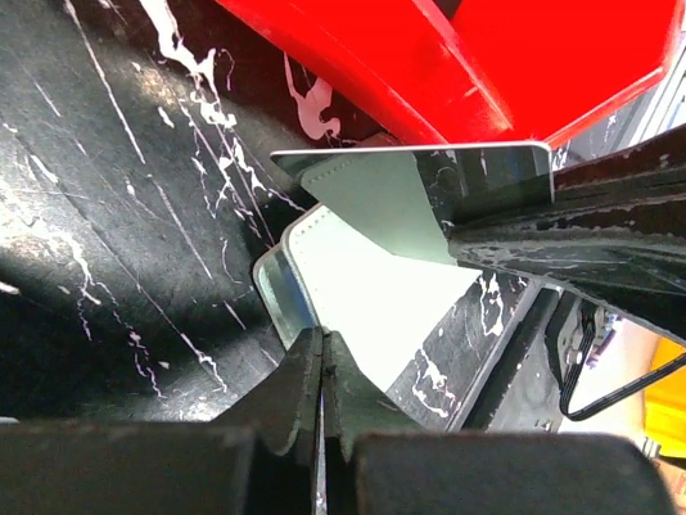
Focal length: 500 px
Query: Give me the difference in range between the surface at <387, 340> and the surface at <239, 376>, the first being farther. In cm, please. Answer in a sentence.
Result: The additional distance from the camera to the surface at <387, 340>, beyond the surface at <239, 376>, is 3.8 cm.
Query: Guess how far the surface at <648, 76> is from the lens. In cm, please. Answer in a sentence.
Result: Along the camera's viewing axis, the surface at <648, 76> is 14.6 cm out.
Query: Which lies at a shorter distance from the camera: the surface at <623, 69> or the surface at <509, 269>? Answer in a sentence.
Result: Measured from the camera, the closer of the surface at <623, 69> and the surface at <509, 269> is the surface at <509, 269>.
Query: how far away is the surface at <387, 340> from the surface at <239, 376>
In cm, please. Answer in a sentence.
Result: The surface at <239, 376> and the surface at <387, 340> sit about 6.0 cm from each other.
